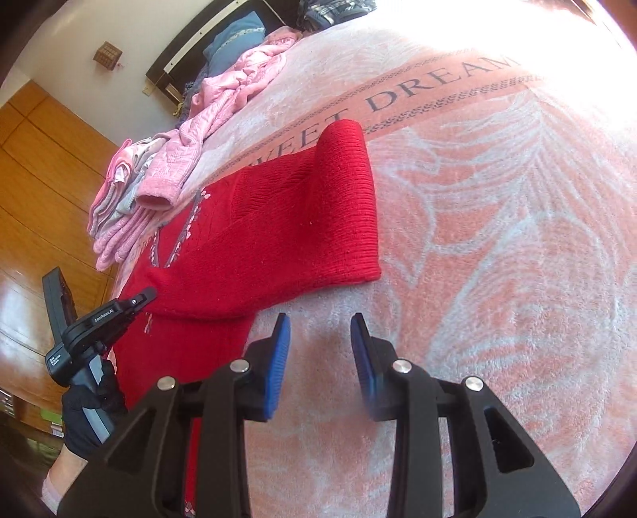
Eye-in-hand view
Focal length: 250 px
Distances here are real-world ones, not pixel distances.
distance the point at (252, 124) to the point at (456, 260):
43.6 cm
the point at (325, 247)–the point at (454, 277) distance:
7.5 cm
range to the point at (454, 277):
11.4 cm
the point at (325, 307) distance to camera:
15.0 cm
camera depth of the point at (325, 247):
14.3 cm
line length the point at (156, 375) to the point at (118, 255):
58.3 cm
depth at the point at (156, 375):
22.7 cm
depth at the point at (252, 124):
40.1 cm
